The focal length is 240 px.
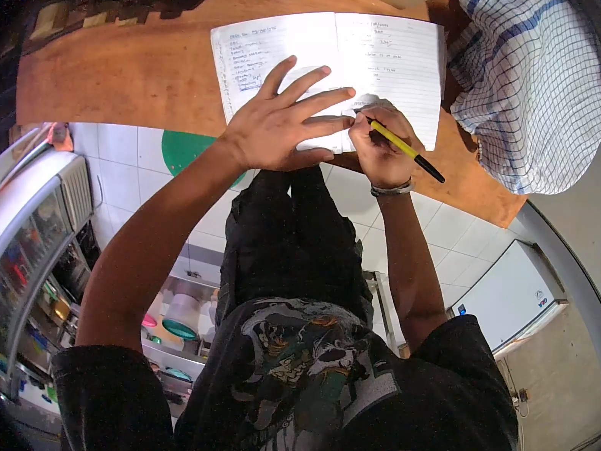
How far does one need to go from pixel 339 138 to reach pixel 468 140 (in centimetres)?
22.2

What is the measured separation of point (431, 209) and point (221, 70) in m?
1.444

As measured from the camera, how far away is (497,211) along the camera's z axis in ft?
1.247

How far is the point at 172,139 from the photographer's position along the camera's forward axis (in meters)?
0.690

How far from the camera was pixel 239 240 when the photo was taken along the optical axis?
1.846 feet

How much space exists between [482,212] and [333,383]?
44.5 centimetres

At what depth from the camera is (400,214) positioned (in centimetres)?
32.9

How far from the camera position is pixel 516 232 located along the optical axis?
4.277 feet

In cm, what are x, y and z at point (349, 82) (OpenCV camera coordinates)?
(6.1, -18.7, 26.1)

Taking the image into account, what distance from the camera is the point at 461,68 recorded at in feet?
0.721

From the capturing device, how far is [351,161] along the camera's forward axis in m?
0.329

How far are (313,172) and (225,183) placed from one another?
0.583m

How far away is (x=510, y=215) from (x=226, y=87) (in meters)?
0.625

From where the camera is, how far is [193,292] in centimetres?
138.2

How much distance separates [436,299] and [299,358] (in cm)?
26.0

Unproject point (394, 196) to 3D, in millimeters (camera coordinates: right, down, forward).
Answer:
(137, -42, 323)

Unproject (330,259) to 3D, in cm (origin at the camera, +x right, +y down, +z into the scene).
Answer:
(6.9, 7.9, 53.9)

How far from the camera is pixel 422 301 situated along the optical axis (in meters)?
0.343
